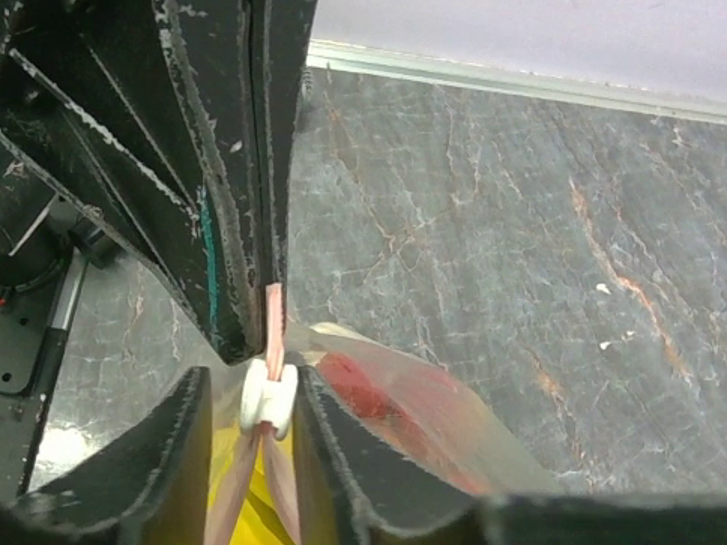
Question: Camera distance of the point at (613, 307)?
Answer: Roughly 515mm.

Question: What is the direct line distance between the point at (319, 42) and the point at (78, 356)?
Answer: Roughly 365mm.

Question: depth check: the point at (38, 131) beyond the point at (382, 164)? Answer yes or no.
Answer: No.

Question: Depth-wise, how much farther is the point at (319, 42) than the point at (146, 38)?
Answer: Roughly 494mm.

Question: Is the point at (583, 131) in front of the point at (78, 356), as seen from the camera? Answer yes or no.
Answer: No.

